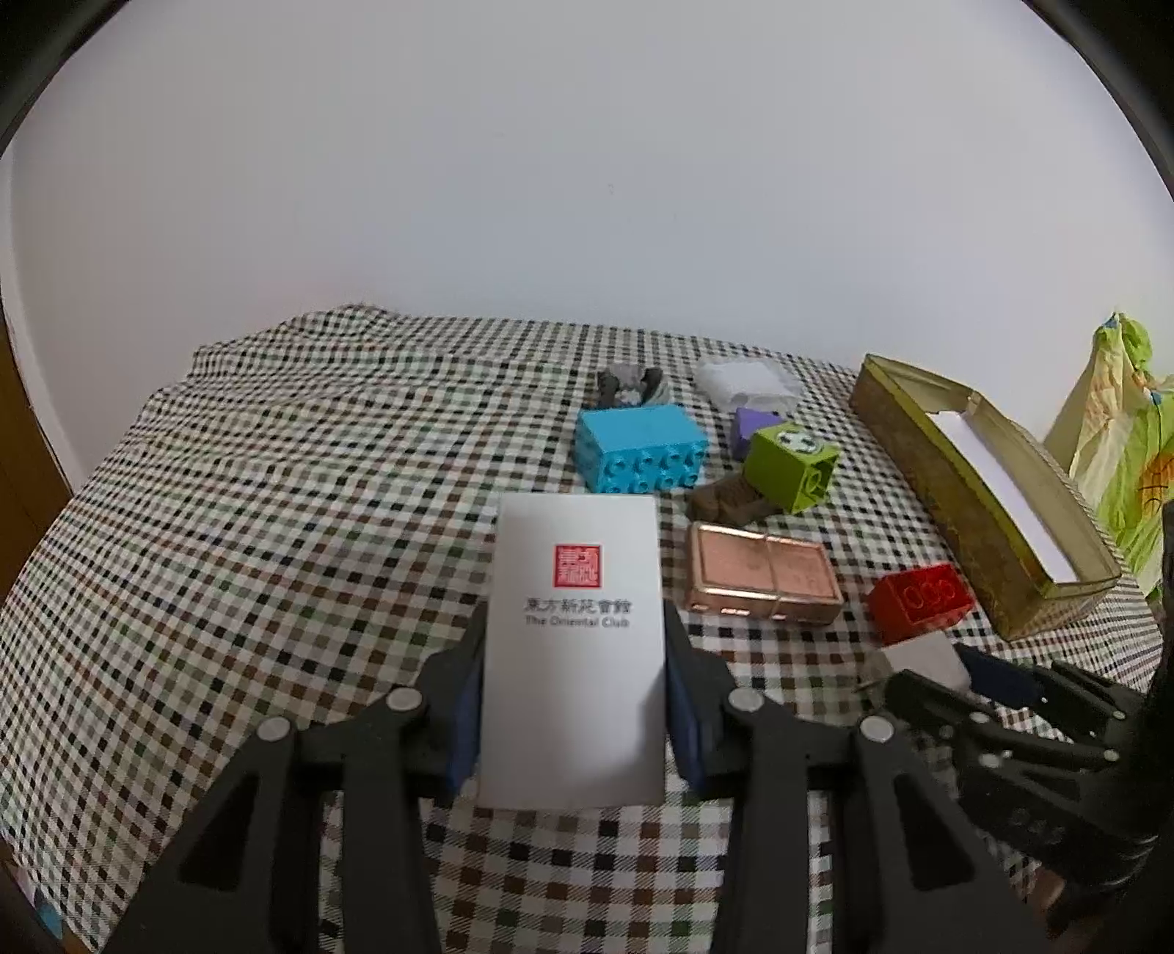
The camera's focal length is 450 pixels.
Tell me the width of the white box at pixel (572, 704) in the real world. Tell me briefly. 40 mm or so.
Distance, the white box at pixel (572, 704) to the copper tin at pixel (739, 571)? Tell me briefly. ~115 mm
